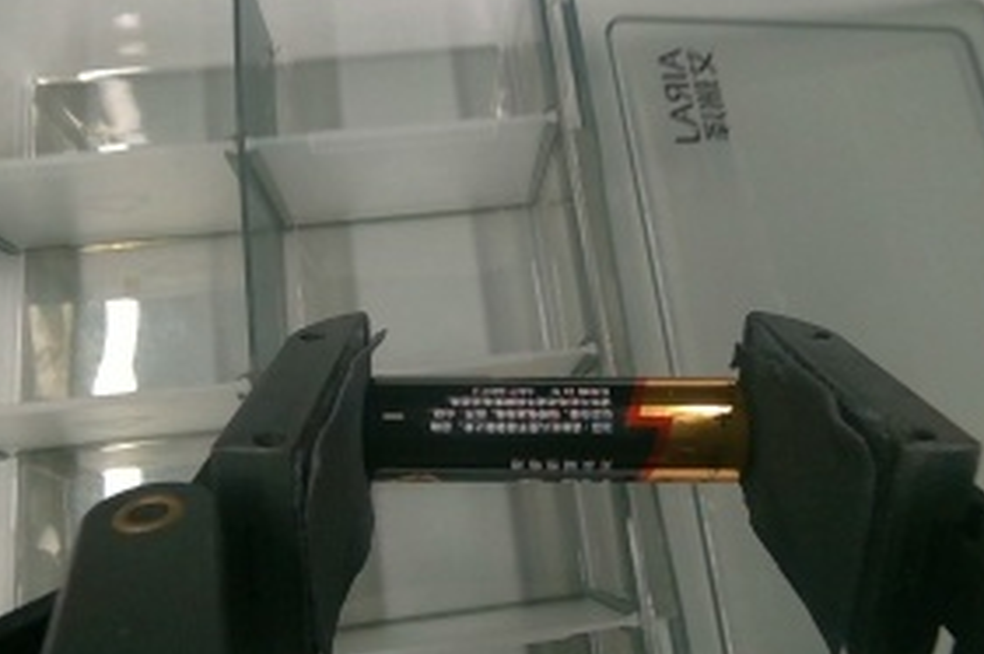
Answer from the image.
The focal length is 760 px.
Seen from the camera, which is farther off, the battery near <456, 431> or the lid near <831, 120>?
a: the lid b: the battery
a
